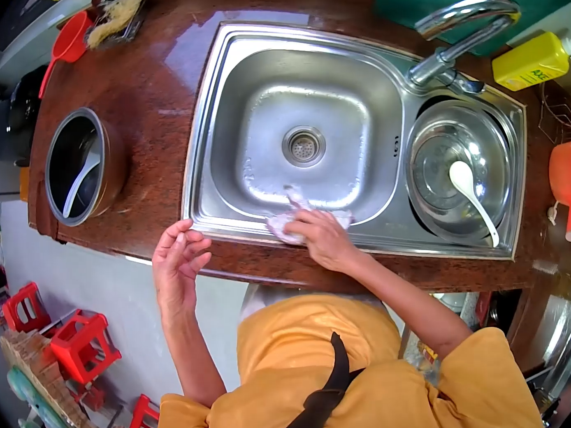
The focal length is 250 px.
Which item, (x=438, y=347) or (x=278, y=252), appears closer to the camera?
(x=438, y=347)

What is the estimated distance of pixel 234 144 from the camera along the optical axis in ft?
1.950

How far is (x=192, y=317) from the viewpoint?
301mm

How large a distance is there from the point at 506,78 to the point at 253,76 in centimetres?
59.3

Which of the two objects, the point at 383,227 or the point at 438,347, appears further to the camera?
the point at 383,227

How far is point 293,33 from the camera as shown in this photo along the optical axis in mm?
406

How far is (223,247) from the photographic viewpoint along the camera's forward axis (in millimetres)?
445

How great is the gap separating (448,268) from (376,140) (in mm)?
345

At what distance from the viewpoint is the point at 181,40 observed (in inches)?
16.10

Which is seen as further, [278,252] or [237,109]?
[237,109]

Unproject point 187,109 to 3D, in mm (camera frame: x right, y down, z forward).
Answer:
(-190, -189, 418)

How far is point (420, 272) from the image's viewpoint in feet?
1.422

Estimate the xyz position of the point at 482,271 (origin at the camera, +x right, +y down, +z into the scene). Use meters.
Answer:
(0.436, 0.135, 0.434)

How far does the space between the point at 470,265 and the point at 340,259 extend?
32.1 centimetres

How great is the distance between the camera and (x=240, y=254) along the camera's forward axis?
0.442m

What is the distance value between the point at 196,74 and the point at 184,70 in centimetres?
3.0

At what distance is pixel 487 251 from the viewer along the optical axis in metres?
0.451

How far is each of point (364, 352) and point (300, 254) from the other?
0.663 feet

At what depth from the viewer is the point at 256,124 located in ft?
2.042

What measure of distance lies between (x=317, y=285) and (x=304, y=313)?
102 mm

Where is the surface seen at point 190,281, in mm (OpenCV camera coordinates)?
(-137, 92, 331)
